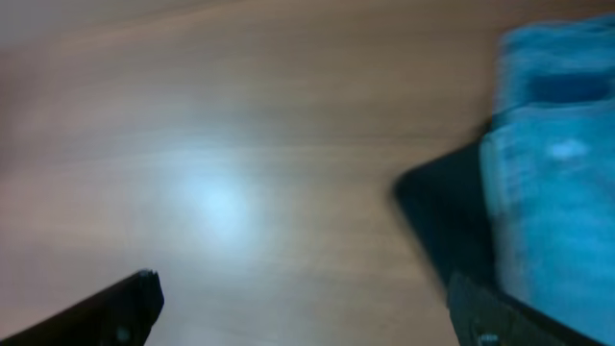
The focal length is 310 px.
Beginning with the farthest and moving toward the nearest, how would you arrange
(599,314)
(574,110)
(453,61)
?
(453,61) → (574,110) → (599,314)

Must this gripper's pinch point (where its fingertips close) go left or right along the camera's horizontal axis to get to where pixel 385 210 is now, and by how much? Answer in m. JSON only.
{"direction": "right", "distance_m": 0.089}

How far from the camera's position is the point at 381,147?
1.176 feet

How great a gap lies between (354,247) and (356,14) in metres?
0.293

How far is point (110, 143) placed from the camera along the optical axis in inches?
19.62

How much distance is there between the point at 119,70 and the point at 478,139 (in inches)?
21.73

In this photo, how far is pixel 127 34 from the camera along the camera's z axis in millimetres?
537

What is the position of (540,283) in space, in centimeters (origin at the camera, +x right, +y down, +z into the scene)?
(20.0, 9.4, 26.2)

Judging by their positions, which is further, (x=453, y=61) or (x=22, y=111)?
(x=22, y=111)

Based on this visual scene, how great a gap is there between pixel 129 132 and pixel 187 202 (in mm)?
169

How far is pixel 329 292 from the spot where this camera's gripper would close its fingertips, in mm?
271

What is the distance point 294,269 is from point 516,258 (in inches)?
8.71

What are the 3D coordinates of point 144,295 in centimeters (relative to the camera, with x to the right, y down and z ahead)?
(-4.4, 3.4, 8.6)

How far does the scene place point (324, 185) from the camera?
1.218 ft

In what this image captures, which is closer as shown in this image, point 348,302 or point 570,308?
point 570,308

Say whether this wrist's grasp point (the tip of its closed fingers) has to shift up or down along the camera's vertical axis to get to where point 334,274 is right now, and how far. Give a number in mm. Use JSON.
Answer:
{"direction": "down", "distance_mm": 79}

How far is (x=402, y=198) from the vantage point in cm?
33.7

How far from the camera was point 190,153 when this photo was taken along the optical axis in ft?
1.454

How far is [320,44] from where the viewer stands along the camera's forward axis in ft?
1.346

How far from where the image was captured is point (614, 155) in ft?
0.859

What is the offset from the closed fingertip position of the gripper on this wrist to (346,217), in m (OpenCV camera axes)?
(0.048, 0.017, 0.260)

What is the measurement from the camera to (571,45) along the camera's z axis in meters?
0.292

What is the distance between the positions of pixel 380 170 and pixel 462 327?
0.898ft

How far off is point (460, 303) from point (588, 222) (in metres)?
0.258

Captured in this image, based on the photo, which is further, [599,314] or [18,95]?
[18,95]

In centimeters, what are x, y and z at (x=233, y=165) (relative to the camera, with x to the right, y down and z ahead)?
(-9.6, -0.8, 41.7)

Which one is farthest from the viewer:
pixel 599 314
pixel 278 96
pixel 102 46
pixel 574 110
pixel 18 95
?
pixel 18 95
